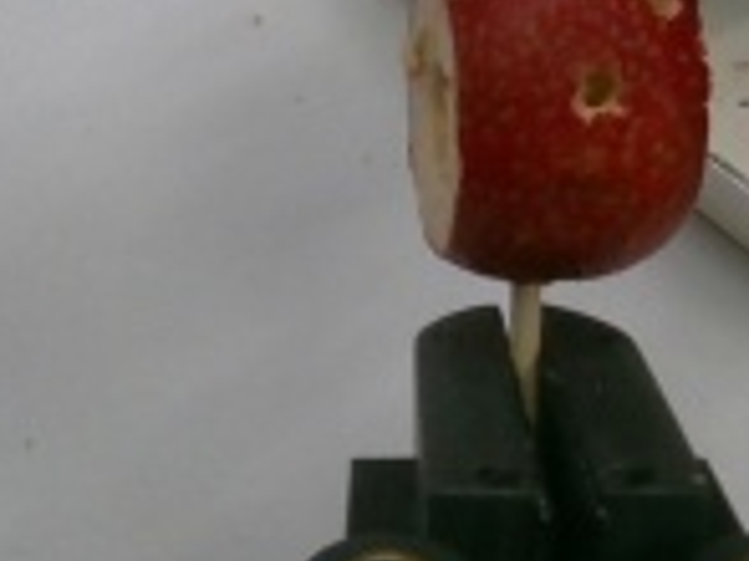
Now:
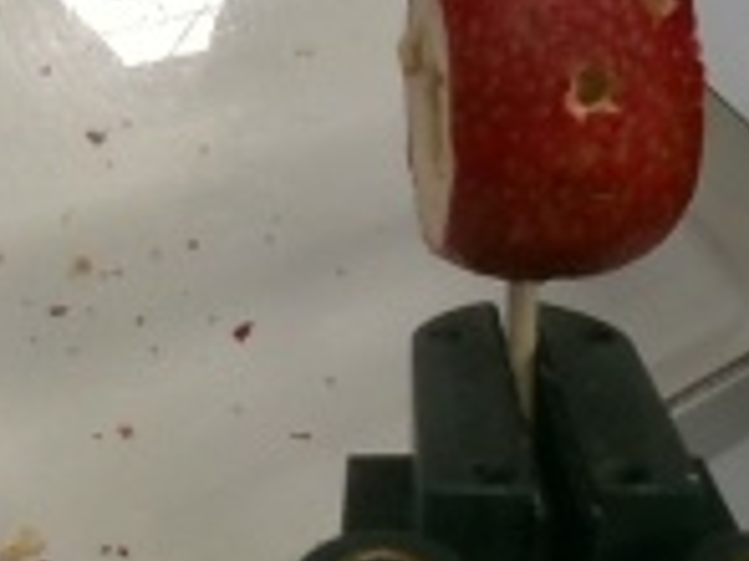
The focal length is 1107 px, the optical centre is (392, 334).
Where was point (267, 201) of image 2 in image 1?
out of view
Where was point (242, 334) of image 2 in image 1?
out of view
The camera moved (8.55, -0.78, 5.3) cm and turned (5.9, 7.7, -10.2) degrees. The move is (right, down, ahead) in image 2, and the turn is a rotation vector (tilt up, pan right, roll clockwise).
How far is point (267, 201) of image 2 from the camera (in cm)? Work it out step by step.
Same point in image 1: out of view, so can't triangulate
Estimated depth ≈ 17.5 cm
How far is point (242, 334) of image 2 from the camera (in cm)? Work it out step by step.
Same point in image 1: out of view, so can't triangulate
Estimated depth ≈ 15.7 cm
